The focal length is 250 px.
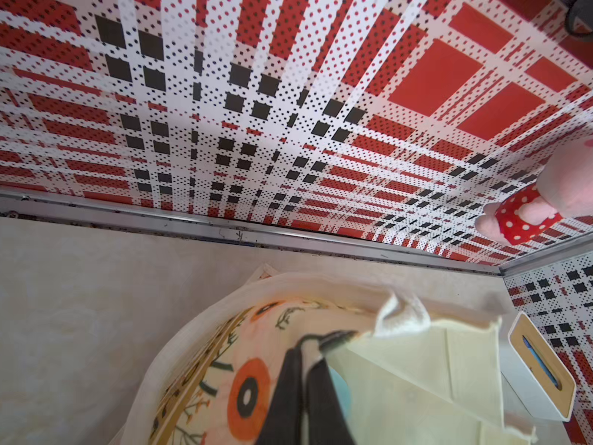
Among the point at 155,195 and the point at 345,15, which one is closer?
the point at 345,15

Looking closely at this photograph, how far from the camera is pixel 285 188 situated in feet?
1.442

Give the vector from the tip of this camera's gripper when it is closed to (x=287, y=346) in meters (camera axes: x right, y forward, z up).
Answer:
(-0.006, 0.000, 0.005)

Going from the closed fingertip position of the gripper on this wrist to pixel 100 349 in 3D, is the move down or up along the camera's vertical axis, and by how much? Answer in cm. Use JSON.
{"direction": "down", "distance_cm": 10.4}

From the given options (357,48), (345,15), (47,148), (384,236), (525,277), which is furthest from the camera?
(525,277)

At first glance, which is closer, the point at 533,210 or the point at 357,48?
the point at 357,48

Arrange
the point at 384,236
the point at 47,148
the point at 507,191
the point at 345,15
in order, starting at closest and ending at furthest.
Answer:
the point at 345,15
the point at 47,148
the point at 507,191
the point at 384,236

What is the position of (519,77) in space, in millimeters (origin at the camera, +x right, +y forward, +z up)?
(244, 265, 149)

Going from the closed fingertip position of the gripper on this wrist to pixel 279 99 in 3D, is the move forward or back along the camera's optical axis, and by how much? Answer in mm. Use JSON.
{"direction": "forward", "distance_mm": 188}

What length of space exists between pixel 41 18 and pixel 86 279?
0.944 feet

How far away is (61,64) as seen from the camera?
239mm

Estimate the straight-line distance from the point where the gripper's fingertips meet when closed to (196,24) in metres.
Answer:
0.256

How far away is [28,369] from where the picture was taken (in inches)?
11.77

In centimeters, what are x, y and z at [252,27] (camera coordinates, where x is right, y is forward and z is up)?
(-3.8, 21.9, 16.0)

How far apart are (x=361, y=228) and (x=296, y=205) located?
0.189 meters

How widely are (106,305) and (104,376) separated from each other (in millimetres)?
83

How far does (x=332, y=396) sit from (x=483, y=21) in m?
0.303

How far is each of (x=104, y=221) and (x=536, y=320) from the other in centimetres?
107.3

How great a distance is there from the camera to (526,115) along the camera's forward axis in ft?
1.024

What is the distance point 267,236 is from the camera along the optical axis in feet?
1.681

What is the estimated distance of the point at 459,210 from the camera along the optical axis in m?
0.531

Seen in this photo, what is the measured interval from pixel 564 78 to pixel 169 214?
575 mm

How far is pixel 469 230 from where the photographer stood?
24.24 inches

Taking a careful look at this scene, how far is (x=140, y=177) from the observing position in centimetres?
39.1

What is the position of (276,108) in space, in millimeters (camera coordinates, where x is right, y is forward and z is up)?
(-23, 293, 126)

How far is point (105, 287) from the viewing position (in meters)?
0.361

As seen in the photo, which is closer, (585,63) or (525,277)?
(585,63)
